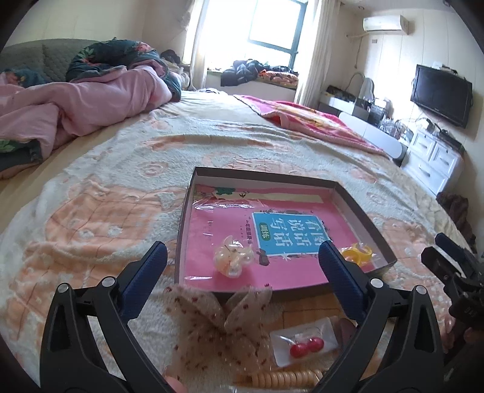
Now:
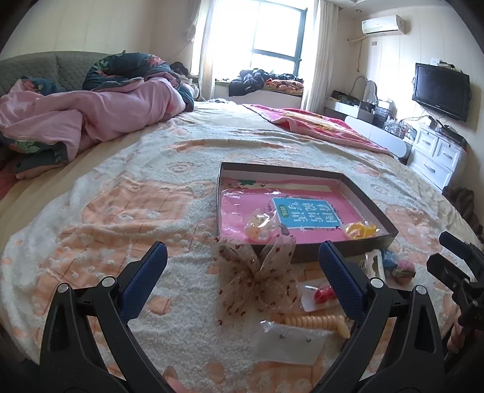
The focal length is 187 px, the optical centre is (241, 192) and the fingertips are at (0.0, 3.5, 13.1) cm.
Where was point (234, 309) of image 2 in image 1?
[193, 364]
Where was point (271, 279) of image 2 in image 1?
[238, 334]
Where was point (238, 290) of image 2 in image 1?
[197, 346]
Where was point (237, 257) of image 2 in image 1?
[196, 309]
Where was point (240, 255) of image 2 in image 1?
[198, 308]
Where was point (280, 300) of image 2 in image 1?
[247, 359]
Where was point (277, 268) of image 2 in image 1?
[245, 325]
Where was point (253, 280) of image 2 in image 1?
[217, 333]
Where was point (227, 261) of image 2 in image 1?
[184, 313]
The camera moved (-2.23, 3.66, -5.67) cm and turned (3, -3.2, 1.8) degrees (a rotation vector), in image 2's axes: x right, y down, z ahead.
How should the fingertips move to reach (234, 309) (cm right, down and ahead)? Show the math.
Match in image 1: (193, 364)
Lens distortion: too large to triangulate
Depth by eye ~ 15.2 cm
Right of the camera ~ -0.6 cm
Down from the camera ~ 11.0 cm
From the fingertips = (right, down, depth) - fingertips = (-0.6, 11.0, 15.2) - (0.0, 3.5, 13.1) = (-0.6, 7.5, 2.1) cm
Is that point where the fingertips would close? no
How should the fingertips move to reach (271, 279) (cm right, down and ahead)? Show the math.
Match in image 1: (238, 334)
Lens distortion: too large to triangulate
Depth by eye ~ 16.9 cm
Right of the camera ~ 3.0 cm
Down from the camera ~ 8.6 cm
From the fingertips = (right, down, depth) - fingertips = (3.0, 8.6, 16.9) - (0.0, 3.5, 13.1) = (3.0, 5.1, 3.8) cm
Is that point where the fingertips would close? no
